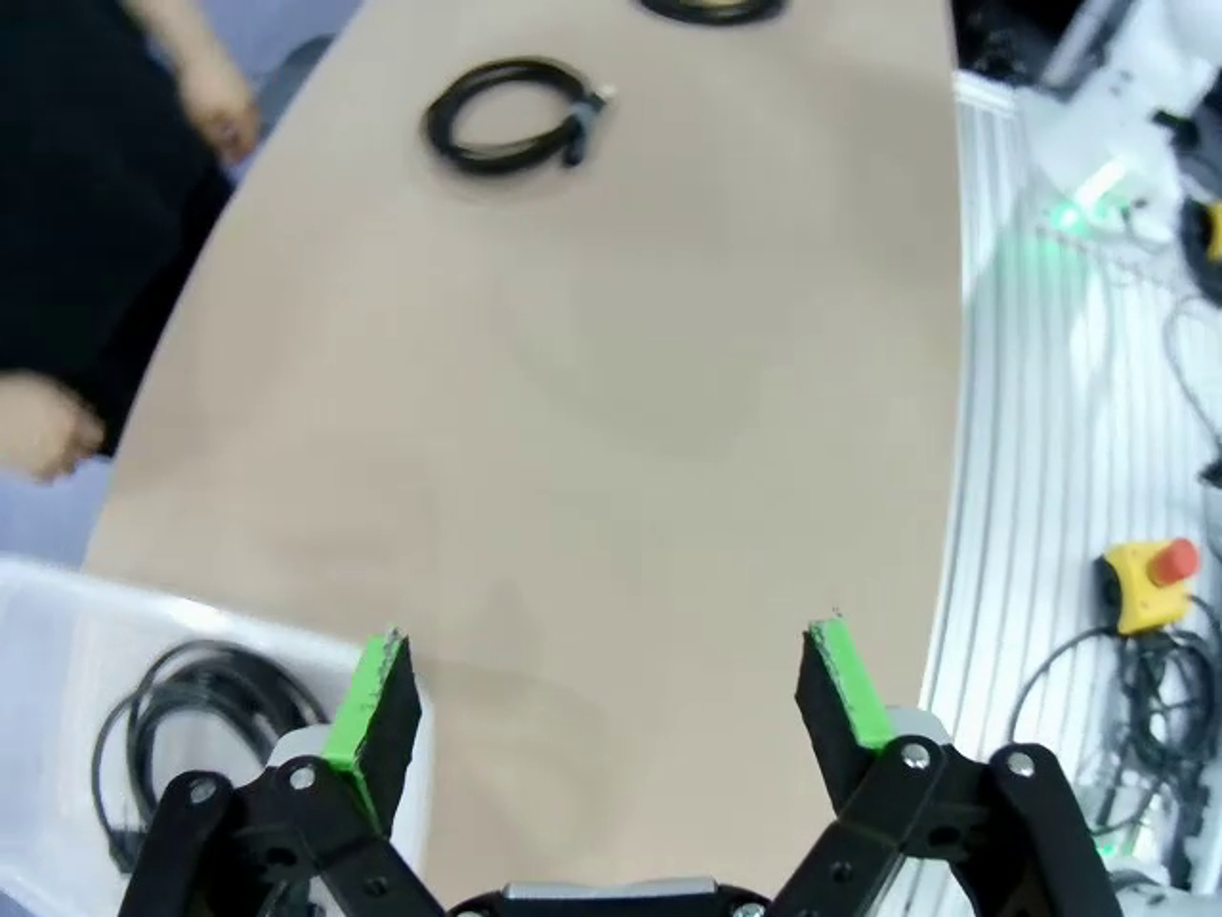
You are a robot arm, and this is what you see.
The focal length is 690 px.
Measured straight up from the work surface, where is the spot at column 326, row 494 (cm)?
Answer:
Its height is 0.0 cm.
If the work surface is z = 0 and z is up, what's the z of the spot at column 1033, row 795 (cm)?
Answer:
Its height is 32.2 cm.
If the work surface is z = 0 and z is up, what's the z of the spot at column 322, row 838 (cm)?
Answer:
It's 32.3 cm up.
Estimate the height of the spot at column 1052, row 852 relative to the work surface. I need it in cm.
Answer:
It's 33.1 cm up.
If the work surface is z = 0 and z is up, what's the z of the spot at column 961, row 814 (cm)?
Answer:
Its height is 31.4 cm.
